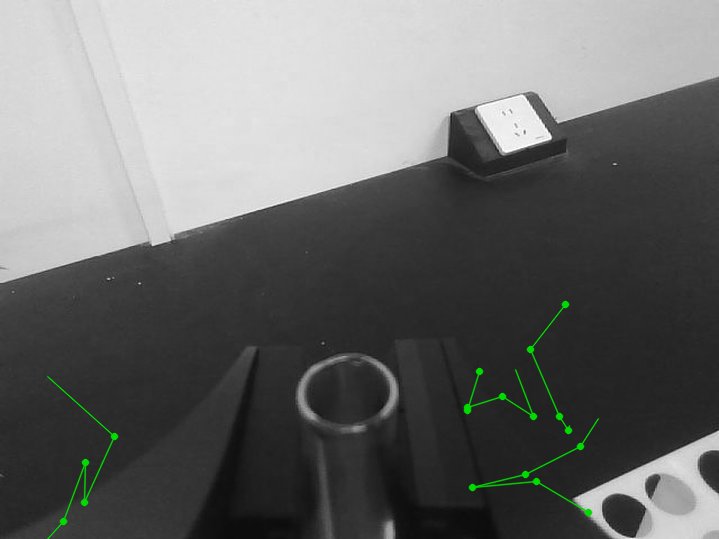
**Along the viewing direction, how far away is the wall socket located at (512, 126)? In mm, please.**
792 mm

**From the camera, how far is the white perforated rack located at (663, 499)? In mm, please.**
283 mm

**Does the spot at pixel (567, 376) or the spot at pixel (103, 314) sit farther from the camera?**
the spot at pixel (103, 314)

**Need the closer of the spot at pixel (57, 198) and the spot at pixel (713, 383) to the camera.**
the spot at pixel (713, 383)

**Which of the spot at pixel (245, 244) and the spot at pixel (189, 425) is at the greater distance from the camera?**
the spot at pixel (245, 244)

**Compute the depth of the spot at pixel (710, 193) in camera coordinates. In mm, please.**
692 mm

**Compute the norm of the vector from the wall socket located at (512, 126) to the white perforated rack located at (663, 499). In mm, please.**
595 mm

